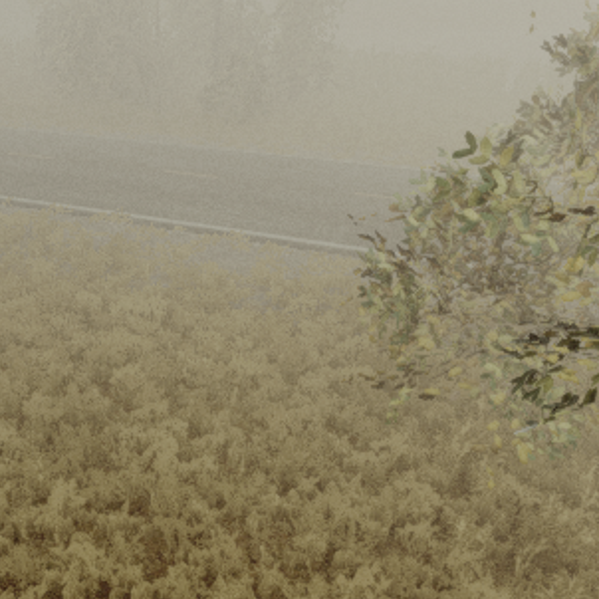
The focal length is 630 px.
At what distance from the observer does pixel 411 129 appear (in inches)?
1093

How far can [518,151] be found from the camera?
25.1 feet

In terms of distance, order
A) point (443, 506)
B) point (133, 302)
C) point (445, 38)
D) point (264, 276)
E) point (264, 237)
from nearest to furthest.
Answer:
point (443, 506) < point (133, 302) < point (264, 276) < point (264, 237) < point (445, 38)

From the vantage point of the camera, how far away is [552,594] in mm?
6987

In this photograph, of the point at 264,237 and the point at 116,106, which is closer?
the point at 264,237

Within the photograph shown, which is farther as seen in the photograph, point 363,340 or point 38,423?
point 363,340

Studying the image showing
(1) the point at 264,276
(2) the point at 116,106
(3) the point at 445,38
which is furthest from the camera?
(3) the point at 445,38

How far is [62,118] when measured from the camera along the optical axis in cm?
2609

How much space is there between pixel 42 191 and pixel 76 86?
12.0 meters

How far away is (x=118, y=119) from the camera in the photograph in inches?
1024

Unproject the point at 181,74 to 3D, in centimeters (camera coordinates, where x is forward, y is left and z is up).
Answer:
(2691, 492, 880)

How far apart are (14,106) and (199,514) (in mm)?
25044

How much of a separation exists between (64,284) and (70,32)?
19304 mm

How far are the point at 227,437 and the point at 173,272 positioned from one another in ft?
18.6

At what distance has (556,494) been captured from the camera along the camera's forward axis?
832cm

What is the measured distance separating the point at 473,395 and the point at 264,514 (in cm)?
304

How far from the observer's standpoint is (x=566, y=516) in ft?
27.0

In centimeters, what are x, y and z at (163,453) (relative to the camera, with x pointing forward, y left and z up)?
(830, 184, -209)

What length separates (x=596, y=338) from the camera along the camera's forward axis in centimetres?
421

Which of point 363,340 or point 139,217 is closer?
point 363,340

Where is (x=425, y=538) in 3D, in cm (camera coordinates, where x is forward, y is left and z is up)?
(796, -155, -299)

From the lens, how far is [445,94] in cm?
3269

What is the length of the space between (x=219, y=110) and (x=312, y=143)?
18.9 feet
